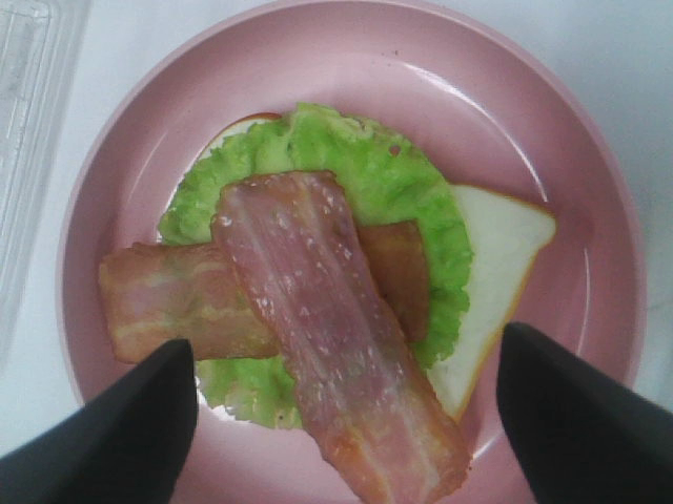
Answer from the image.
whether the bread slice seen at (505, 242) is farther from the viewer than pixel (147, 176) Nope.
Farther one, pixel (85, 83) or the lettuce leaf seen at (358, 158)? pixel (85, 83)
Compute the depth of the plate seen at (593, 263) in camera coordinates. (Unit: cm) 18.1
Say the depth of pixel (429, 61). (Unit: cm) 19.5
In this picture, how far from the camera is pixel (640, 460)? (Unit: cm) 6.9
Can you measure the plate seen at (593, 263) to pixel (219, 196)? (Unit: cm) 13.4
